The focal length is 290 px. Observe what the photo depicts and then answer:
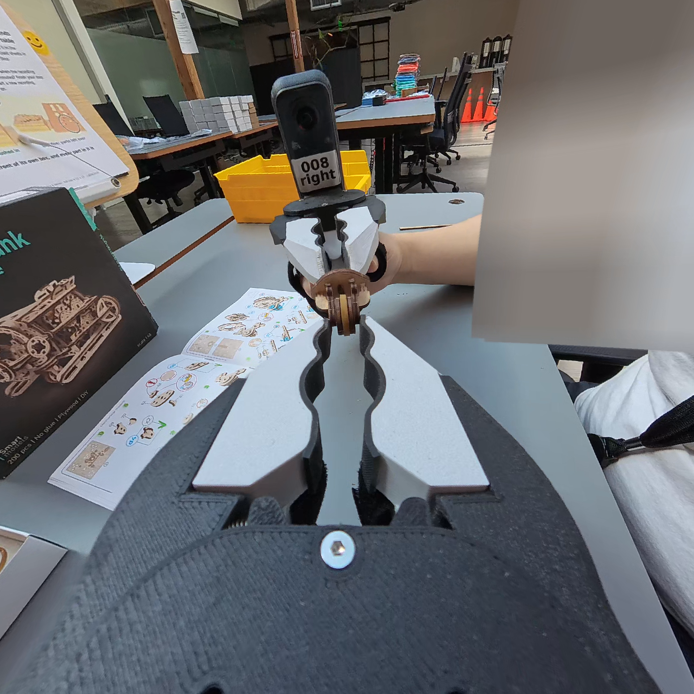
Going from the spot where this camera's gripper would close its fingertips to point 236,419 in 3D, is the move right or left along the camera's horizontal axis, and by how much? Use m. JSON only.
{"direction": "left", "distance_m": 0.030}

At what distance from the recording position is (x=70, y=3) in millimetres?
3461

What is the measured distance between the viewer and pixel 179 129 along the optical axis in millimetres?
3341

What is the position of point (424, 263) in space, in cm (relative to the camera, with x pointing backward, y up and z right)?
(-34.0, 9.7, 9.1)

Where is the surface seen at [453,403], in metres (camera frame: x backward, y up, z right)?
(-0.085, -0.016, 0.031)

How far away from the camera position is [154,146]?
2.097 metres

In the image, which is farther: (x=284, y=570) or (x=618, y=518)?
(x=618, y=518)

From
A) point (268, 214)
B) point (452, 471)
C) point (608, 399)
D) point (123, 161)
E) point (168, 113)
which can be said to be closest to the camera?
point (452, 471)

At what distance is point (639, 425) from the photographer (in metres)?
0.259

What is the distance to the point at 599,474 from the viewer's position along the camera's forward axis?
0.207 m

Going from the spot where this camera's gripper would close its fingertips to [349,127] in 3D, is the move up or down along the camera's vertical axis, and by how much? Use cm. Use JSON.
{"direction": "up", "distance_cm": 114.6}

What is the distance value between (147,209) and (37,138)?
374.6 centimetres

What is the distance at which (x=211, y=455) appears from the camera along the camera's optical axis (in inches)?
2.78

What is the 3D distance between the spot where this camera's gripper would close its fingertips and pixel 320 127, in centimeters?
17.9

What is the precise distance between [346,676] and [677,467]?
1.046 feet

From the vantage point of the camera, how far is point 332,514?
200 mm

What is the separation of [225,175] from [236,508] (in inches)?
29.28

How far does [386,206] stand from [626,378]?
57.0cm

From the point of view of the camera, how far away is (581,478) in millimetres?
205

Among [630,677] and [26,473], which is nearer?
[630,677]

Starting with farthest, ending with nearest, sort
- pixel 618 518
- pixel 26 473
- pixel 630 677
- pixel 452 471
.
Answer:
1. pixel 26 473
2. pixel 618 518
3. pixel 452 471
4. pixel 630 677

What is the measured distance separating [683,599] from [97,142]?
80.7 centimetres

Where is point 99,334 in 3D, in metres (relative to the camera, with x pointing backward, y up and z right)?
(-0.301, 0.013, -0.256)

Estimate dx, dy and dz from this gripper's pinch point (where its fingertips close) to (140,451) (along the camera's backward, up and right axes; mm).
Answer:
(-89, -101, -170)

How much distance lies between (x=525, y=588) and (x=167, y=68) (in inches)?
294.68

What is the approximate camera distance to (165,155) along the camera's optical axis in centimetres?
206.9

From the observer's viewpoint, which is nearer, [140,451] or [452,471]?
[452,471]
